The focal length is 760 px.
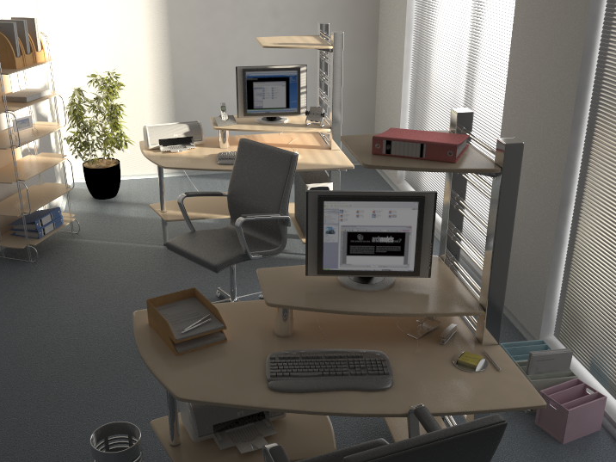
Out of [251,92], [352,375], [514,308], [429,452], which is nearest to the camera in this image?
[429,452]

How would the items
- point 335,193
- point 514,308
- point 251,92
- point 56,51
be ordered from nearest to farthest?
point 335,193
point 514,308
point 251,92
point 56,51

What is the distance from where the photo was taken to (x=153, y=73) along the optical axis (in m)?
7.00

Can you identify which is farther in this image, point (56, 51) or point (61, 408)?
point (56, 51)

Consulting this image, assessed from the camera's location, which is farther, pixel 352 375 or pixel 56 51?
pixel 56 51

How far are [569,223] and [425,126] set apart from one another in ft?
7.61

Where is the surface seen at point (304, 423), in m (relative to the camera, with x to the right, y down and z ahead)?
(-0.02, 0.85, 3.33)

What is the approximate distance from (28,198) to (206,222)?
4.89ft

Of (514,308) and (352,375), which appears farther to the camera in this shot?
(514,308)

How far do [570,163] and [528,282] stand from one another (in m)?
0.82

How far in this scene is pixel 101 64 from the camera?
688cm

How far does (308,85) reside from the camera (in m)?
7.33

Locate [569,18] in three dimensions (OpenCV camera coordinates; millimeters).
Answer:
(1309, -1066, 3956)

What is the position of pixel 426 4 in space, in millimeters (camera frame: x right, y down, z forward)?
(939, -1803, 6219)

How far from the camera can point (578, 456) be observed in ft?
11.8

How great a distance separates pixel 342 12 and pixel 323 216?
449cm

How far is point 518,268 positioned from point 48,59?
357cm

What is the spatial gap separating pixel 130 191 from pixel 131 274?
1.81 meters

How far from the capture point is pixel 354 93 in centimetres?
745

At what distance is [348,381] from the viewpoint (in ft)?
9.22

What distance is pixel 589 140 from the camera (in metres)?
3.97

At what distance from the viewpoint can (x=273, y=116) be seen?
572 cm

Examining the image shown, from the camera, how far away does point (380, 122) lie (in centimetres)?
740
